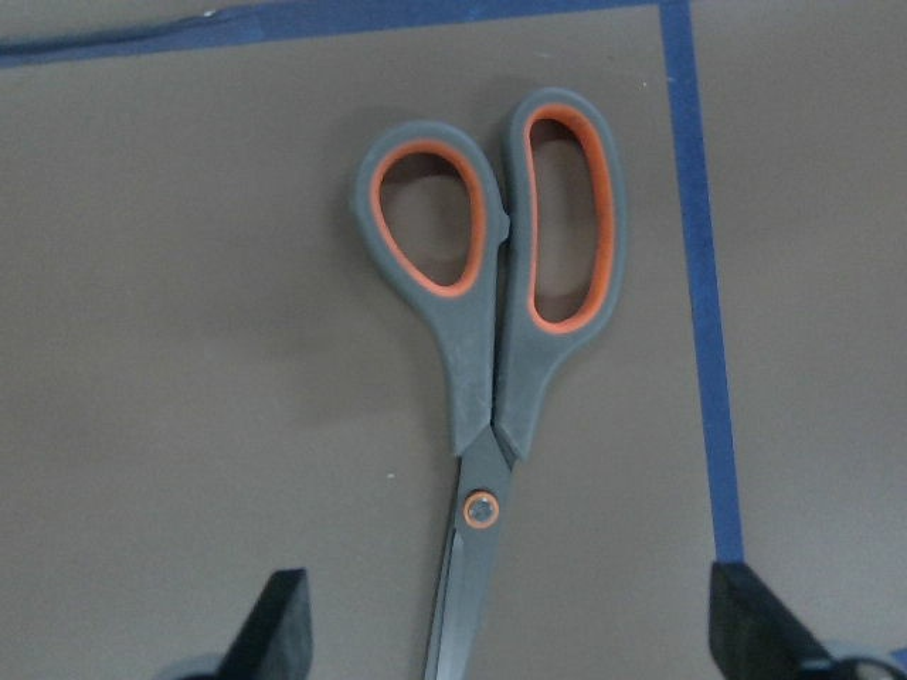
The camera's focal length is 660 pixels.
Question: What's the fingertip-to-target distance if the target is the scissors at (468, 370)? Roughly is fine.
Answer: roughly 6cm

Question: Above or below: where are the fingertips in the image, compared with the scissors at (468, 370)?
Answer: below

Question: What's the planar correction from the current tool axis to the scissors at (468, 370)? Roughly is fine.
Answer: left by 1cm and up by 5cm

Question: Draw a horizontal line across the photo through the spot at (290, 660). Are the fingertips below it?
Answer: no

